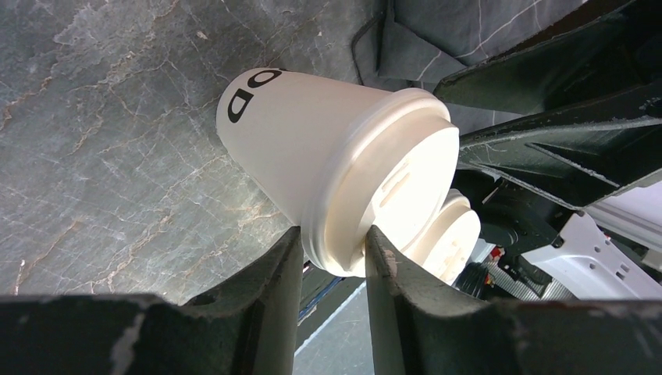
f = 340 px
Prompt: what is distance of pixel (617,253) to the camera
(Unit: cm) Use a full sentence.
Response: In camera coordinates, pixel (617,253) has a depth of 33cm.

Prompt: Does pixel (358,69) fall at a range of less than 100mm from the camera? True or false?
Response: False

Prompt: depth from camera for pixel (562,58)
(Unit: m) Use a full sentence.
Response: The distance between the lens and pixel (562,58) is 0.17m.

